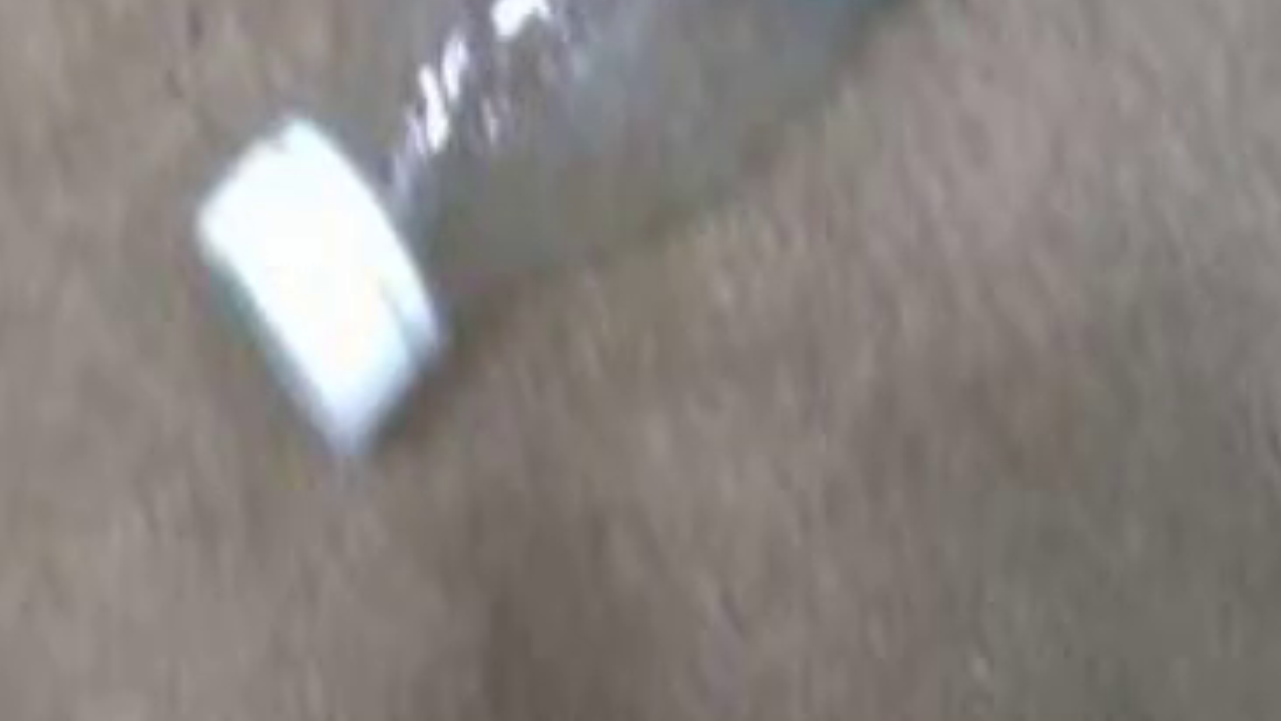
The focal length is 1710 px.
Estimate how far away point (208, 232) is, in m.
0.219
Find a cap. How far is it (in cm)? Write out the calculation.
Position in the image: (316, 285)
Edge pixels: (252, 331), (402, 234)
Apparent span = √((402 − 252)² + (331 − 234)²) = 179 px
True span ≈ 2.1 cm
Depth = focal length × true span ÷ apparent span = 1710 × 2.1 ÷ 179 = 20.1 cm
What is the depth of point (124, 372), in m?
0.250
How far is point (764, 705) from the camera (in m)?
0.220
